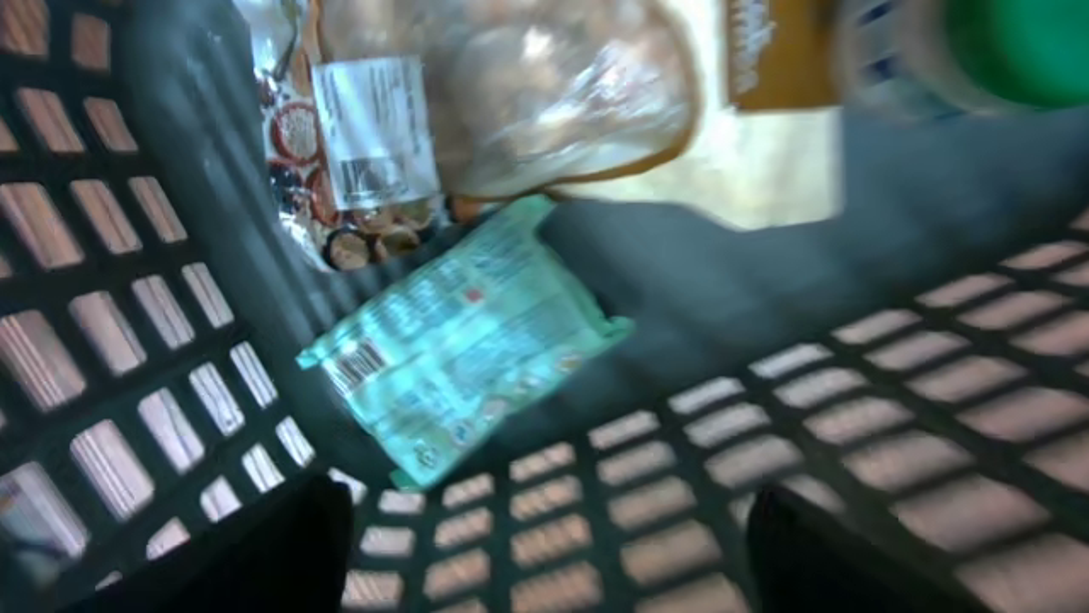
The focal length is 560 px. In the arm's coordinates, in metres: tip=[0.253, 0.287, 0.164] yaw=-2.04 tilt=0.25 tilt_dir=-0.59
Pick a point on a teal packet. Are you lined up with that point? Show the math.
Teal packet: at (470, 339)
Spot straight below the gripper: (535, 332)
Error right in the image ≈ -0.025 m
Error up in the image ≈ -0.004 m
Image right, in the arm's axes = (cos(yaw), sin(yaw)) = (cos(-2.04), sin(-2.04)) = (-0.452, -0.892)
Image up, in the arm's axes = (-sin(yaw), cos(yaw)) = (0.892, -0.452)
Move = error right × image right + error up × image up = -0.025 × (-0.452, -0.892) + (-0.004) × (0.892, -0.452) = (0.008, 0.024) m
New position = tip + move = (0.253, 0.287) + (0.008, 0.024) = (0.261, 0.311) m
Length of the move = √(0.008² + 0.024²) = 0.025 m
Lined up (within 0.02 m)? 0.025 ≥ 0.02, so no
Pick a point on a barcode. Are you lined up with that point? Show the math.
Barcode: at (358, 365)
Spot straight below the gripper: (535, 332)
Error right in the image ≈ -0.071 m
Error up in the image ≈ -0.017 m
Image right, in the arm's axes = (cos(yaw), sin(yaw)) = (cos(-2.04), sin(-2.04)) = (-0.452, -0.892)
Image up, in the arm's axes = (-sin(yaw), cos(yaw)) = (0.892, -0.452)
Move = error right × image right + error up × image up = -0.071 × (-0.452, -0.892) + (-0.017) × (0.892, -0.452) = (0.017, 0.071) m
New position = tip + move = (0.253, 0.287) + (0.017, 0.071) = (0.270, 0.358) m
Length of the move = √(0.017² + 0.071²) = 0.073 m
Lined up (within 0.02 m)? 0.073 ≥ 0.02, so no
